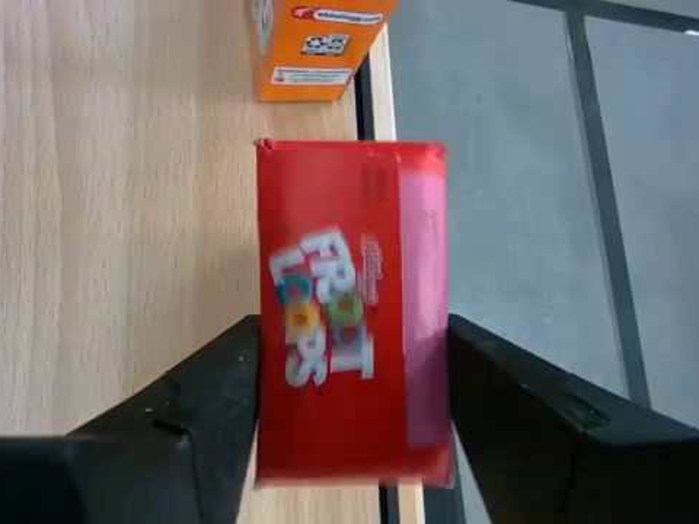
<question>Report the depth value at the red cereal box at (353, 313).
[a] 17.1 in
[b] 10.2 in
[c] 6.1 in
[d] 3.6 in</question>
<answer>[d] 3.6 in</answer>
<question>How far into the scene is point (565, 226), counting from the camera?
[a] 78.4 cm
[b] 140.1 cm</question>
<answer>[b] 140.1 cm</answer>
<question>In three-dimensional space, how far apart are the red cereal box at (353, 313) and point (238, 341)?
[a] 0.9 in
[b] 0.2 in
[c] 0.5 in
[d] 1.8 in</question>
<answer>[a] 0.9 in</answer>
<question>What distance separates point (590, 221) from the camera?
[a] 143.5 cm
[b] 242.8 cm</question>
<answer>[a] 143.5 cm</answer>
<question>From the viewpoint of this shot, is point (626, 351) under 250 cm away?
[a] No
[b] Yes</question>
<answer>[b] Yes</answer>
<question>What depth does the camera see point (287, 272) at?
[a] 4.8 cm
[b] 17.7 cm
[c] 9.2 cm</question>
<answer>[c] 9.2 cm</answer>
